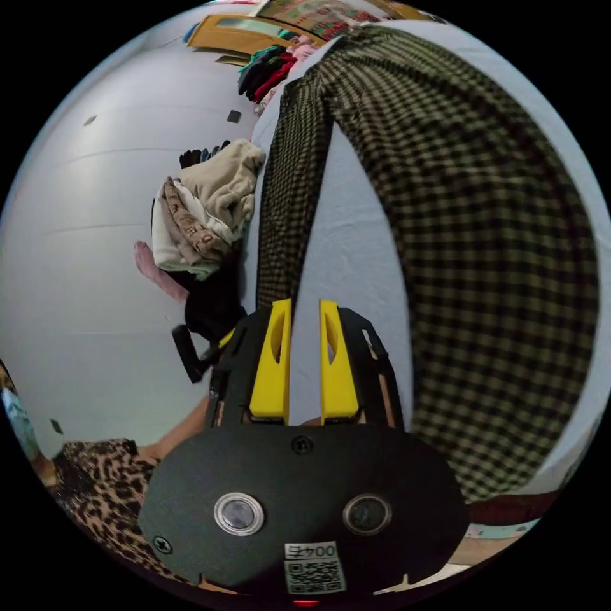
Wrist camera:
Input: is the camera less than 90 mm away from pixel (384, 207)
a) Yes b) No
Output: b)
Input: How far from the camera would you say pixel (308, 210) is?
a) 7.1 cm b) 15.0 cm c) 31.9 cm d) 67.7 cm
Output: c)
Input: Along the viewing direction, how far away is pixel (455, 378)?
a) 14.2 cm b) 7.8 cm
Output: a)
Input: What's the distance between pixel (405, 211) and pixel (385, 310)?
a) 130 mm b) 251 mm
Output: a)
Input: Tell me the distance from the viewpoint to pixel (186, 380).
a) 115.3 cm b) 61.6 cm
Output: a)
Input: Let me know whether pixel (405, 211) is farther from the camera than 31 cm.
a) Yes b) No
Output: b)
